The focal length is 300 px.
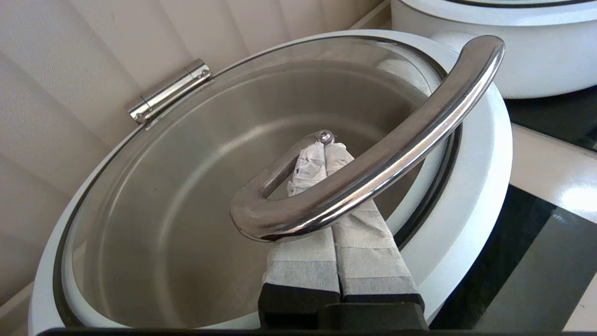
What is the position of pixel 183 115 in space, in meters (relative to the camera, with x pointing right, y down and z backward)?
(-0.135, -0.066, -0.355)

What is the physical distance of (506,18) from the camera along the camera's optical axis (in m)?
0.306

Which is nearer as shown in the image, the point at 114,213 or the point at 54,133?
the point at 114,213

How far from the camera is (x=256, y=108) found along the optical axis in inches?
14.14

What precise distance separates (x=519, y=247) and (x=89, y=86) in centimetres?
48.6

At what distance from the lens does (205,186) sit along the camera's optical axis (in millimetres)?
353

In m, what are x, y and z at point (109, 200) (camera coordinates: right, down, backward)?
(-0.167, 0.025, -0.268)

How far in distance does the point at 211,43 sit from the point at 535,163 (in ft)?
1.399

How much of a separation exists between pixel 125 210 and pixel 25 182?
17.3cm

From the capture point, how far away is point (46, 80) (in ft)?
1.033

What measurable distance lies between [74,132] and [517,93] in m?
0.530

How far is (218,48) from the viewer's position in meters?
0.420

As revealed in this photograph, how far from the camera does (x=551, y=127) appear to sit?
36.3 centimetres

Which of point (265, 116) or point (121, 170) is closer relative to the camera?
point (121, 170)

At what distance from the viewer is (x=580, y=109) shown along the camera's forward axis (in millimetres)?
369

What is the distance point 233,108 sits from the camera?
0.363 meters

